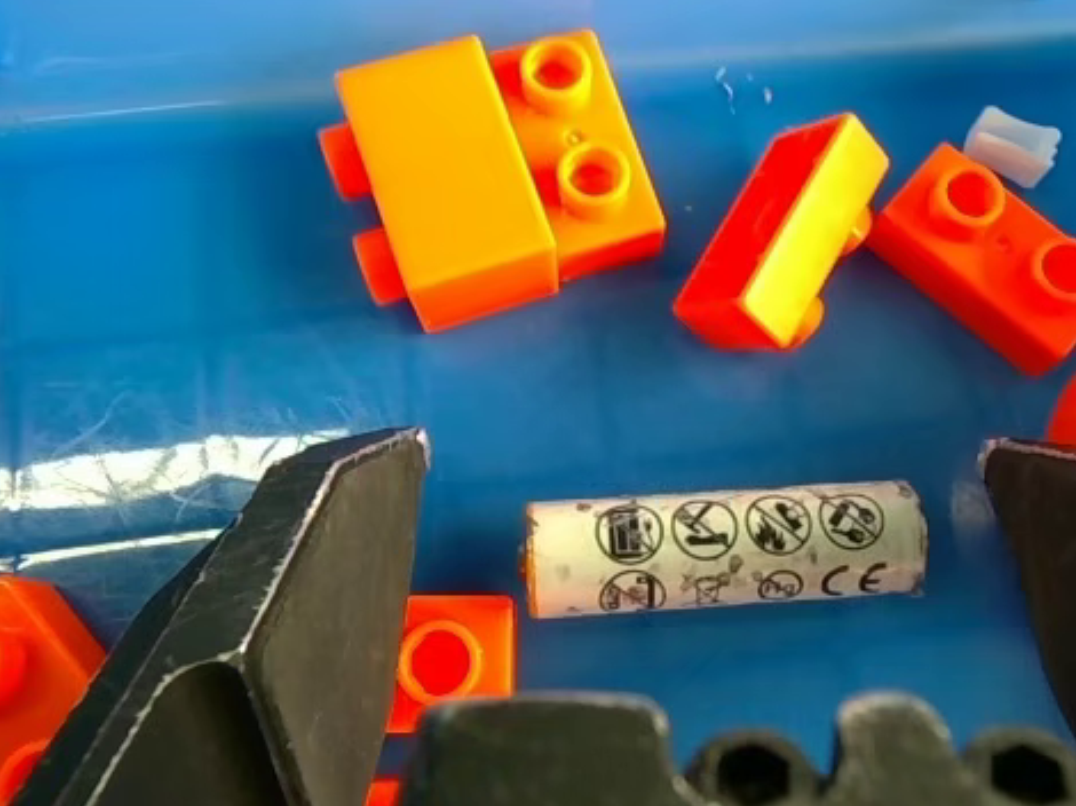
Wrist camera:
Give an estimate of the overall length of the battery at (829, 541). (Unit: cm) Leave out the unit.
5
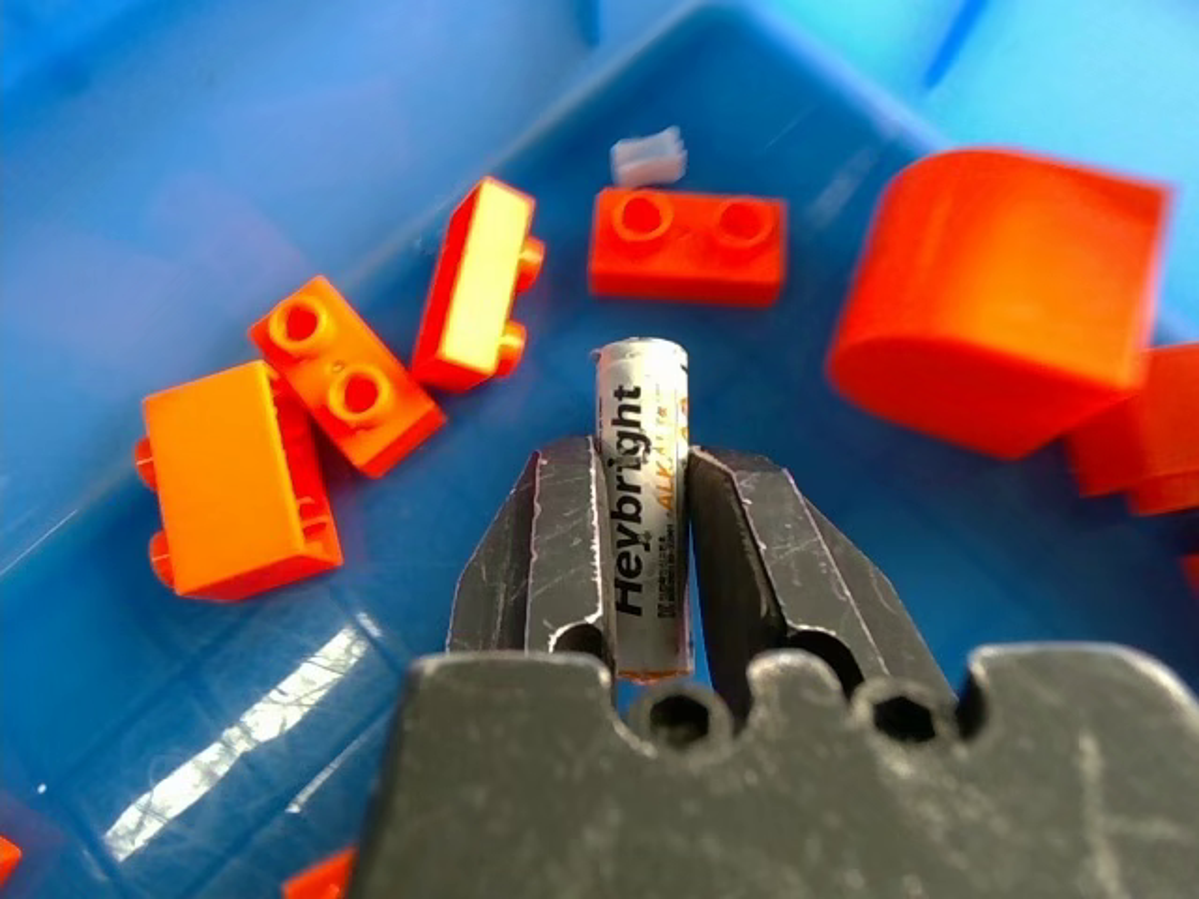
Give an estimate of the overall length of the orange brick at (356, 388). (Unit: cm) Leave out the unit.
3
